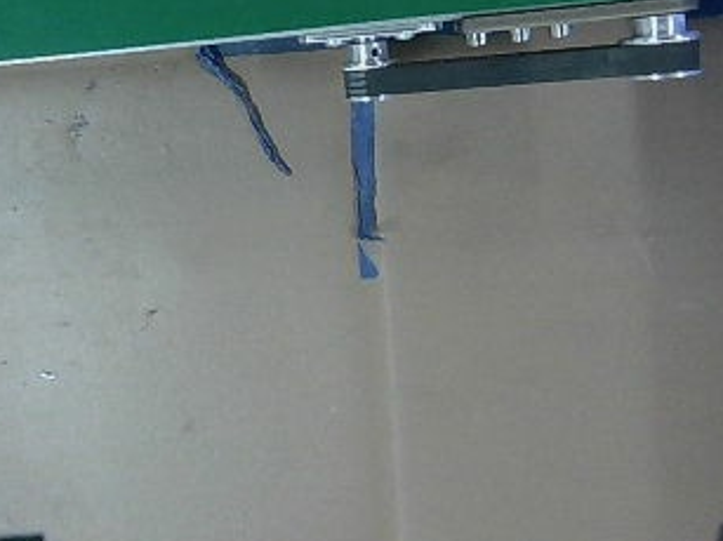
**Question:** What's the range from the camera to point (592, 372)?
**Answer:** 47.2 centimetres

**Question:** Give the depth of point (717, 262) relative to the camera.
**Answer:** 46.3 centimetres

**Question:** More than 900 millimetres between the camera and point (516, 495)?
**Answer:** No

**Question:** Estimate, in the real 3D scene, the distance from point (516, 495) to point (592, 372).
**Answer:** 6.2 centimetres

